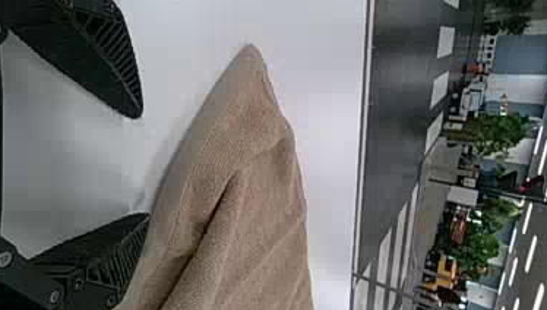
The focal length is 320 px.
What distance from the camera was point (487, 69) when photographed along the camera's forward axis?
1195.9 cm

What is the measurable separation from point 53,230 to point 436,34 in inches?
249.82

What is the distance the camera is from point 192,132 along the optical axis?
21.3 cm

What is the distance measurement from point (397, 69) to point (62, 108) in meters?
4.01

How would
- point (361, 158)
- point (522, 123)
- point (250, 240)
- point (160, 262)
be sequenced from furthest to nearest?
point (522, 123), point (361, 158), point (250, 240), point (160, 262)

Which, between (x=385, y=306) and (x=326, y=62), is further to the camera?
(x=385, y=306)

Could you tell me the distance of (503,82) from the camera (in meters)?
11.85

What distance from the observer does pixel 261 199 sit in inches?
11.19

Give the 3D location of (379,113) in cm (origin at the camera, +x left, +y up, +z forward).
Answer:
(-113.8, 44.9, 341.5)

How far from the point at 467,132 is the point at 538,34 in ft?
21.74

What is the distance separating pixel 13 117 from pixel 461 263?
10732 millimetres

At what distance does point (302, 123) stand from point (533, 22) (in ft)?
49.05

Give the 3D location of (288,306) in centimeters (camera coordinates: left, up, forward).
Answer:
(-1.7, -17.3, 36.4)

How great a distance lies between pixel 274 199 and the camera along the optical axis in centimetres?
30.1

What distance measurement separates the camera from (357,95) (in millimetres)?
460

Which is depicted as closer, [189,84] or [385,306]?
[189,84]

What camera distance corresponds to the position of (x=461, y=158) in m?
9.70

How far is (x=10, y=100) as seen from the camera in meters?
0.13

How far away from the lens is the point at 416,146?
5486mm

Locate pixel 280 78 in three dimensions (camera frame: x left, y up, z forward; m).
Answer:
(-0.006, 0.073, 0.298)

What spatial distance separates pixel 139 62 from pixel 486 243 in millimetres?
11958

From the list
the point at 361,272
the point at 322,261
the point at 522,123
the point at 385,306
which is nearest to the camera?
the point at 322,261
